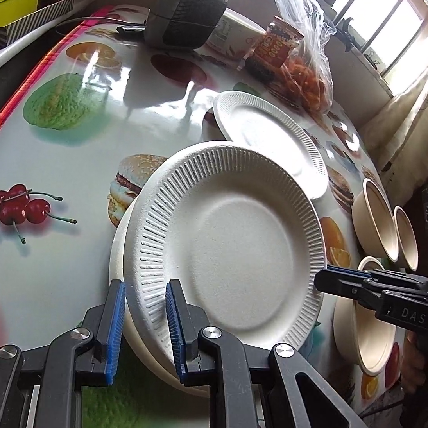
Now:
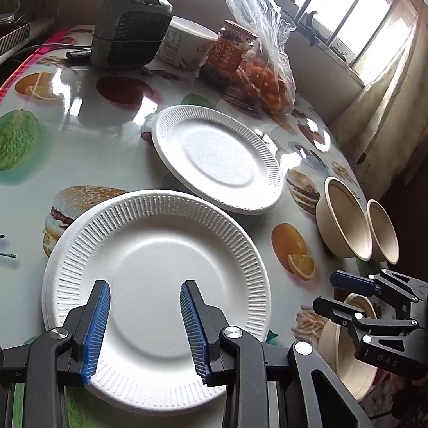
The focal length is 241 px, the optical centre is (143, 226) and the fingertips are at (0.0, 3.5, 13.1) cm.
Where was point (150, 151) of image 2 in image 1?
[212, 131]
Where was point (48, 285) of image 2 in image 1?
[117, 253]
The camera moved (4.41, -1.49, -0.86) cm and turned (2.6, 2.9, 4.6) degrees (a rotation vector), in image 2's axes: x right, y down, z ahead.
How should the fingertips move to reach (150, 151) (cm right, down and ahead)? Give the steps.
Same point in image 1: (212, 131)
Lens distortion: too large to triangulate
Depth ~ 25.0 cm
Right of the camera ~ 0.8 cm
Down from the camera ~ -8.0 cm
Offset = (right, down, depth) - fingertips = (0.8, -8.0, 25.0) - (0.0, 3.5, 13.1) = (0.8, -11.5, 11.9) cm
Between the fingers? no
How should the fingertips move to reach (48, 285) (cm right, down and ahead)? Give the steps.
Same point in image 1: (117, 253)
Lens distortion: too large to triangulate
Depth ~ 15.2 cm
Right of the camera ~ -6.5 cm
Down from the camera ~ 4.0 cm
Offset = (right, down, depth) - fingertips = (-6.5, 4.0, 15.2) - (0.0, 3.5, 13.1) = (-6.5, 0.5, 2.1) cm
Between the fingers? no
